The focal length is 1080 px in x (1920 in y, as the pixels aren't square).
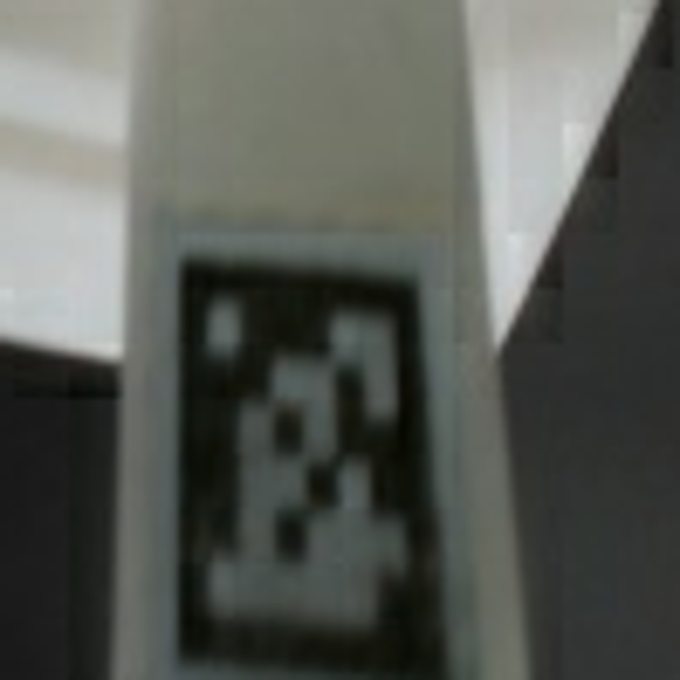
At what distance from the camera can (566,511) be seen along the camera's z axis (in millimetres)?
234

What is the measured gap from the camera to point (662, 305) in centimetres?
20.5

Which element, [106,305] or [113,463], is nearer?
[106,305]

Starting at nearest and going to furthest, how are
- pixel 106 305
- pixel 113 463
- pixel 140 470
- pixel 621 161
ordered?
1. pixel 140 470
2. pixel 106 305
3. pixel 621 161
4. pixel 113 463

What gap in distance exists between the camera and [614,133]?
0.594 ft

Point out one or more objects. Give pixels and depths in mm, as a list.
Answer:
- leg (312, 305): 90 mm

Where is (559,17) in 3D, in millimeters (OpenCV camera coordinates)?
(25, -21, 128)

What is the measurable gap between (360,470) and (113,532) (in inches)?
5.64

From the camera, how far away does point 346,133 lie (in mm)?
94

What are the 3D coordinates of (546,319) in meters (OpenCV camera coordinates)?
(0.037, -0.002, 0.203)

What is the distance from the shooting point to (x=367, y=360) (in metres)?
0.090

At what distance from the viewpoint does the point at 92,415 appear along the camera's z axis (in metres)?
0.201

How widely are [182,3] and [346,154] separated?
0.016 metres

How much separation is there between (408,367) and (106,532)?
14.3 centimetres

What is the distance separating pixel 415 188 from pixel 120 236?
0.181 feet

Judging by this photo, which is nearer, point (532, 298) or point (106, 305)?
point (106, 305)

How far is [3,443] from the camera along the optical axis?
0.664 ft

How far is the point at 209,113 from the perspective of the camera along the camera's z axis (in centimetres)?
9.2
